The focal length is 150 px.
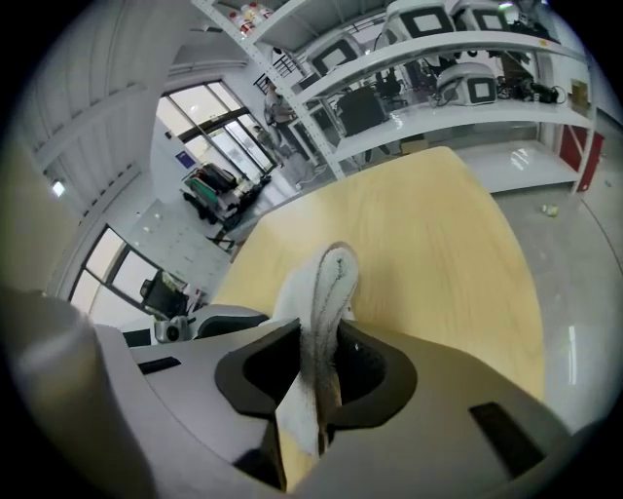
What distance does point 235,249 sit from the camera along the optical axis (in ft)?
9.723

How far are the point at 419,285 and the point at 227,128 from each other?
607.7 cm

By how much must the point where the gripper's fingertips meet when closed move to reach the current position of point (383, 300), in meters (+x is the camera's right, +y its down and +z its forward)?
(0.068, -0.003, 0.022)

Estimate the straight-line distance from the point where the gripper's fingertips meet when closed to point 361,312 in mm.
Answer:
57

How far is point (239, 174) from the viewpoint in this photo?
3.945 m

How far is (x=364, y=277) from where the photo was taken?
155 mm

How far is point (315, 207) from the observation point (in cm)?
33.0

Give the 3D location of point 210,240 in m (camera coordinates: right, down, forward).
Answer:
(-2.209, -0.157, 2.649)

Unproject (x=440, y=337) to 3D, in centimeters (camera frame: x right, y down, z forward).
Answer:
(9.2, 6.7, 8.1)

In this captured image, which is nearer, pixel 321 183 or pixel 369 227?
pixel 369 227

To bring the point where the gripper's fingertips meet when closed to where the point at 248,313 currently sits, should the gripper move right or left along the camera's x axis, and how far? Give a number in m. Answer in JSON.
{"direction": "left", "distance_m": 0.082}

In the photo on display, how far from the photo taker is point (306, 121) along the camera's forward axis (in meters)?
0.605

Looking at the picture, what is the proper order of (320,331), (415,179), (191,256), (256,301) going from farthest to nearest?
(191,256) > (256,301) > (415,179) > (320,331)

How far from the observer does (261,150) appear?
15.495 feet

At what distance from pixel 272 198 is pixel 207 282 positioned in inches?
78.89

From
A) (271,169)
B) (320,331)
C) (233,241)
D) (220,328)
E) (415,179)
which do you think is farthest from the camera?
(271,169)

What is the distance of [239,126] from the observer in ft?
13.040

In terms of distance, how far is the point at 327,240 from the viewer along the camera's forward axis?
0.233 m

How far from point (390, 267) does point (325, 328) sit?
0.096 m

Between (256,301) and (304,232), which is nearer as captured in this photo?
(256,301)

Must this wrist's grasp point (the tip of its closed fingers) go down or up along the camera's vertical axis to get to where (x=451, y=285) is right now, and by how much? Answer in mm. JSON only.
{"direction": "up", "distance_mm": 21}

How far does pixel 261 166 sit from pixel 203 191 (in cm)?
285.4

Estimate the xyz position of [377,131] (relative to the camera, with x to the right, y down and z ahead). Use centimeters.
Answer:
(33.5, -66.0, 67.1)

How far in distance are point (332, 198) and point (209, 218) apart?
3.459 metres

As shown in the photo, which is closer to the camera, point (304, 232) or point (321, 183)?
point (304, 232)

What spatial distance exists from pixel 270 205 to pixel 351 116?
191.5 cm

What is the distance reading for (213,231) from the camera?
2.921 metres
